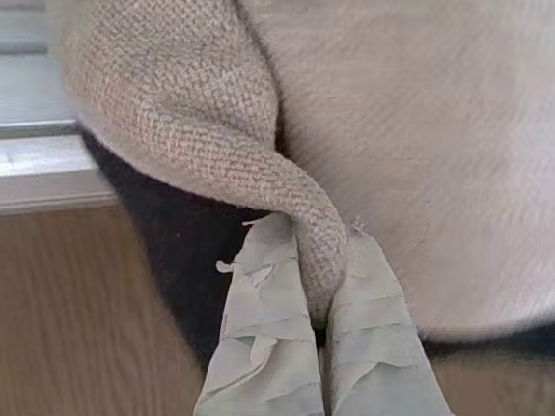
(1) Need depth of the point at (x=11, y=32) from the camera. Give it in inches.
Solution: 12.0
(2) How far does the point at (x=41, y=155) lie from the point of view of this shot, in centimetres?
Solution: 30.2
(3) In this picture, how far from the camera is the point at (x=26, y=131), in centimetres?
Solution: 30.1
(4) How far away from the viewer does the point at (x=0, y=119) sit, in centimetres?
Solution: 29.8
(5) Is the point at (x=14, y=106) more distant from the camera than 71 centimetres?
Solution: No
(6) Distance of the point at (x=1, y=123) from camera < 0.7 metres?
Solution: Yes
